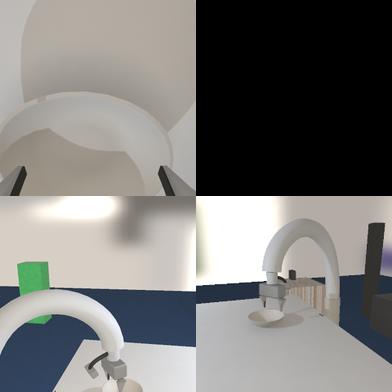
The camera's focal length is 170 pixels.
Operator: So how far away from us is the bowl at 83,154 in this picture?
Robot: approximately 6.4 in
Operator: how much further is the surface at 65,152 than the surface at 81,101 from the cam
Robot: approximately 1.4 in
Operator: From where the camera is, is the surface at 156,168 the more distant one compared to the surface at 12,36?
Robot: yep
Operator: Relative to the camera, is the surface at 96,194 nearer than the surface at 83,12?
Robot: nope
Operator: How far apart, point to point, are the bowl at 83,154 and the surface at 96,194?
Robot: approximately 2.1 in
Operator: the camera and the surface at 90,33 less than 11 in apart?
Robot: yep
